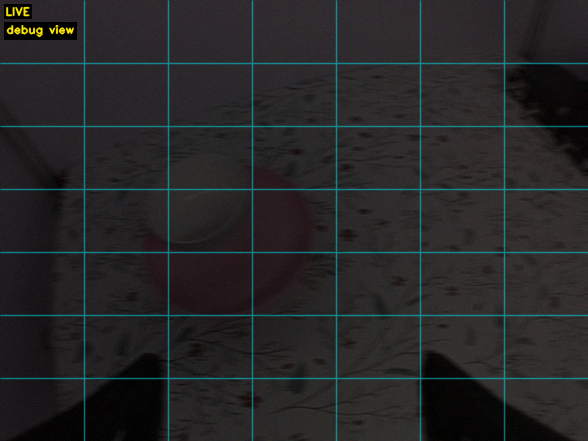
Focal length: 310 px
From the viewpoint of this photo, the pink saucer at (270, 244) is 351 millimeters away.
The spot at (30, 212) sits 400 millimeters from the camera.
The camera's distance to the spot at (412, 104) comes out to 486 millimeters.
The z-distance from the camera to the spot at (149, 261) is 325 millimeters.
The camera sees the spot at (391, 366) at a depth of 268 millimeters.
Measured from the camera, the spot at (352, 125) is 462 millimeters away.
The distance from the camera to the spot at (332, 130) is 459 millimeters.
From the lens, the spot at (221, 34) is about 420 millimeters away.
